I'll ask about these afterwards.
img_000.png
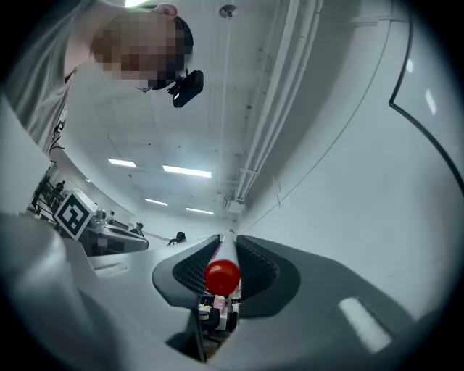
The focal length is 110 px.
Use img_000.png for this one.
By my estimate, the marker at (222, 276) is 0.05 meters from the camera.
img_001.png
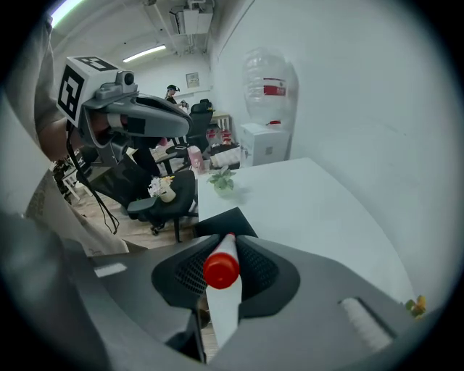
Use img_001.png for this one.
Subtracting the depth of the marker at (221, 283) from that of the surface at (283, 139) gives 0.63 meters.
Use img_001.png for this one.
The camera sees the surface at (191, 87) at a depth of 2.88 meters.
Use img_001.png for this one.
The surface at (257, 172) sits 0.47 meters from the camera.
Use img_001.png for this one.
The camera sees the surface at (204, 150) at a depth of 1.58 meters.
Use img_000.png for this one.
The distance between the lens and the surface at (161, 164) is 3.25 meters.
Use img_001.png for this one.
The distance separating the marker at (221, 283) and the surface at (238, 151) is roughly 1.17 meters.
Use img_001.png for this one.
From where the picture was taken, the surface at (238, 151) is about 1.14 meters away.
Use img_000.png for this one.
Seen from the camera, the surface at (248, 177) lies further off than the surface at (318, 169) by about 1.28 meters.
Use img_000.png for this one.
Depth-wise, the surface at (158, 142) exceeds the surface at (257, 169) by 0.70 meters.
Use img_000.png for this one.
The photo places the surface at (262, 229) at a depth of 2.13 meters.
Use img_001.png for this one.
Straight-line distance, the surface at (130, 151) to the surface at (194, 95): 3.46 meters.
